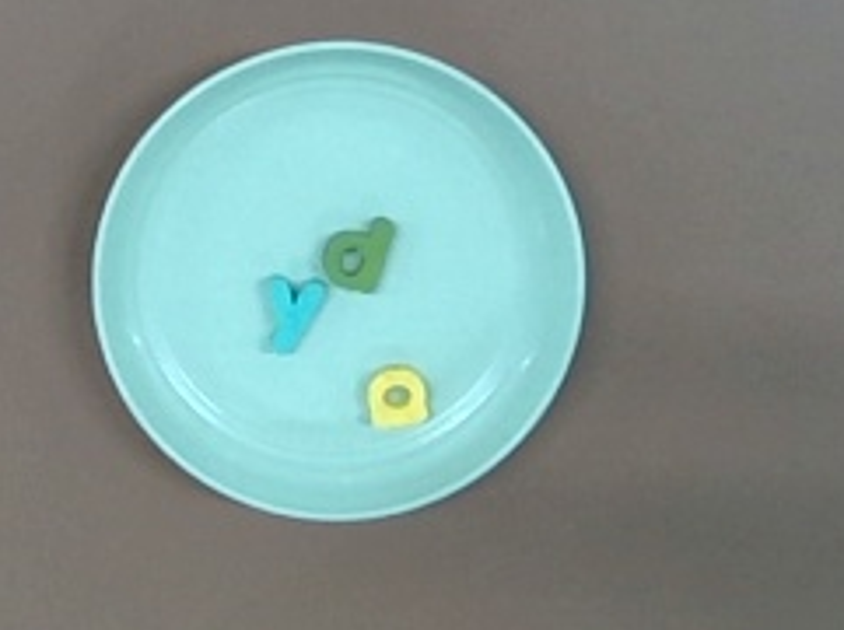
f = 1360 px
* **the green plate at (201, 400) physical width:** 199 millimetres.
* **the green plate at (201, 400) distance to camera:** 574 millimetres.
